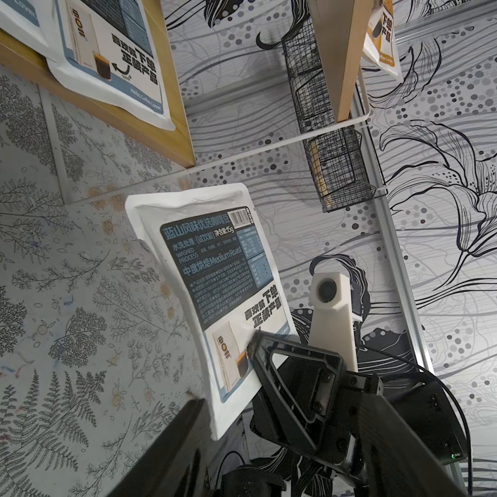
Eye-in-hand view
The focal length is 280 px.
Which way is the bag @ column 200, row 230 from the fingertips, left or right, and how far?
I'd say 0.050 meters left.
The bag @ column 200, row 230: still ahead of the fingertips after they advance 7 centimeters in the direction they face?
yes
